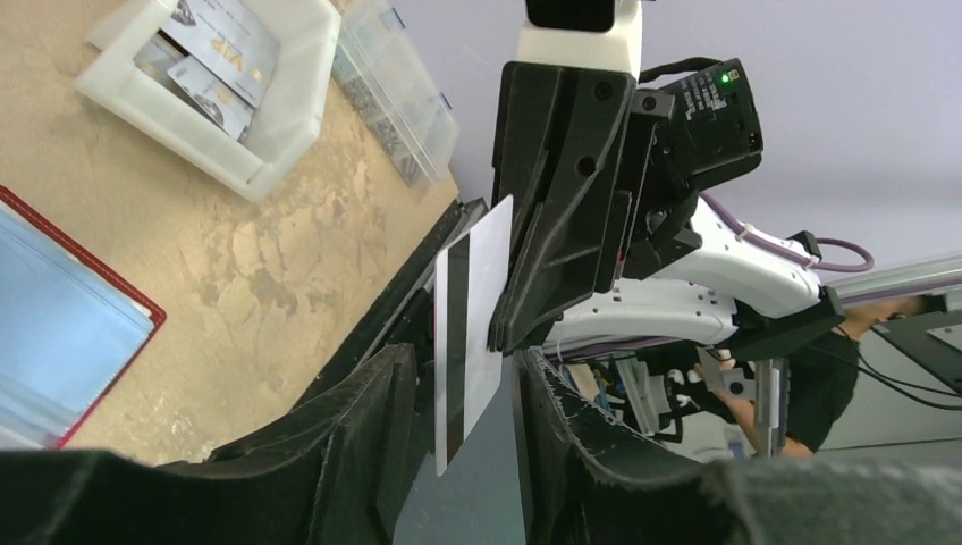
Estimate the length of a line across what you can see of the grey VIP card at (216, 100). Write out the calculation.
Real size: about 6.1 cm
Edge pixels: (175, 65), (246, 126)
Size in the image = sqrt((246 - 175)^2 + (126 - 65)^2) = 94 px
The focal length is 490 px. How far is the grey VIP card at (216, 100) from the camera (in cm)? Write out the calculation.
Distance = focal length * real size / size in the image = 490 * 6.1 / 94 = 31.8 cm
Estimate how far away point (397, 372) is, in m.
0.127
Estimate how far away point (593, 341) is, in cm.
53.2
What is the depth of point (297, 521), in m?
0.061
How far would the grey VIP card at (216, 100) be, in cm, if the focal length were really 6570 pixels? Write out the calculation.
Distance = focal length * real size / size in the image = 6570 * 6.1 / 94 = 426.4 cm
